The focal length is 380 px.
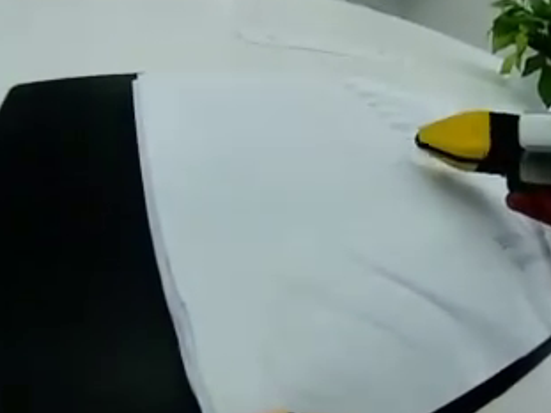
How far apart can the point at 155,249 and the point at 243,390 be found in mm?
76

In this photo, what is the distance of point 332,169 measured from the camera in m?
0.235

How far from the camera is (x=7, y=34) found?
35.4 centimetres

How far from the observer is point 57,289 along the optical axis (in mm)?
133

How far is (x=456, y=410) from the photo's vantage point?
130mm

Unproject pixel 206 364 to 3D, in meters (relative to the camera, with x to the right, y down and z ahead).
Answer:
(-0.025, 0.056, 0.124)

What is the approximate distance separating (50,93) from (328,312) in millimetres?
265

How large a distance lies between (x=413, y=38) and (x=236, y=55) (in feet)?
2.149

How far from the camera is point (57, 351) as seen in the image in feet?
0.374

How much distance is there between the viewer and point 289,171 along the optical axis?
22.3cm

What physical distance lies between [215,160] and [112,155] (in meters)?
0.062

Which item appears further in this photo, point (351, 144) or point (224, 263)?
point (351, 144)

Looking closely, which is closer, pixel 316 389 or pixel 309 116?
pixel 316 389

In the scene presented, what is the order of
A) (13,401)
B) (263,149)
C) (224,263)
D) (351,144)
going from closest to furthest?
(13,401) < (224,263) < (263,149) < (351,144)

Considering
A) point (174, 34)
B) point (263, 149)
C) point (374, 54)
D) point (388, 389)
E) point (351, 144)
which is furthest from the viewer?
point (374, 54)

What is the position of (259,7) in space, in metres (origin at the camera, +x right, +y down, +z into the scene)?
(-0.033, -0.371, 0.626)

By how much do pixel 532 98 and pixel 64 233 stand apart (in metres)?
0.934

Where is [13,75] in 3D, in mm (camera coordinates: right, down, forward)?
(-243, -128, 269)

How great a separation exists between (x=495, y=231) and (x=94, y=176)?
0.838 feet

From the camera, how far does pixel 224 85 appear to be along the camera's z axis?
11.91 inches

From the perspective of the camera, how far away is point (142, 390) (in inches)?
4.44

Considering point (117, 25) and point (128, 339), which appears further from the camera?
point (117, 25)

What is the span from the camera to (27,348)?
11.1cm
